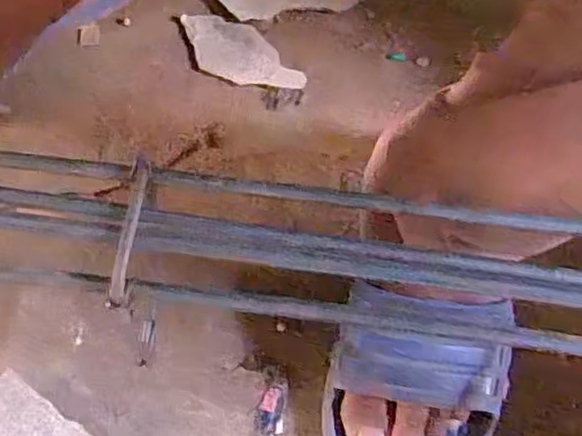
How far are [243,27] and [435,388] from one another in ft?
1.072

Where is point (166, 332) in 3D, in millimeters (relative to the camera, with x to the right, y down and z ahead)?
(-87, 79, 420)

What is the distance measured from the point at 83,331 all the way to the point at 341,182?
228 mm

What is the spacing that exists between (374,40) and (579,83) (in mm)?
316

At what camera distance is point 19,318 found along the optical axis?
1.334 feet

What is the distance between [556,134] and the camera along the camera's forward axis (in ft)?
0.913

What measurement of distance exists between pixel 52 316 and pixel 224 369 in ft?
0.413

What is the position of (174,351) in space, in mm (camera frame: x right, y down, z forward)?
(-81, 92, 417)

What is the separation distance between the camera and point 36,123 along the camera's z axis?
0.473 metres

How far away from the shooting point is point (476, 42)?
597 millimetres

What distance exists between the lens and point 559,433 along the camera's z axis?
49.1cm

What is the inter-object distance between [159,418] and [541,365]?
30.8cm

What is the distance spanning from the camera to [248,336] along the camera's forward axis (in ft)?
1.414

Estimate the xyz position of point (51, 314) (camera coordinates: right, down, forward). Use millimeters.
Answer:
(-169, 67, 414)

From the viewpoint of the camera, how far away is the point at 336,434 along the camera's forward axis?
40.6cm

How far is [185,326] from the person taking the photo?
0.424m

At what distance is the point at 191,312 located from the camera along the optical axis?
428 millimetres
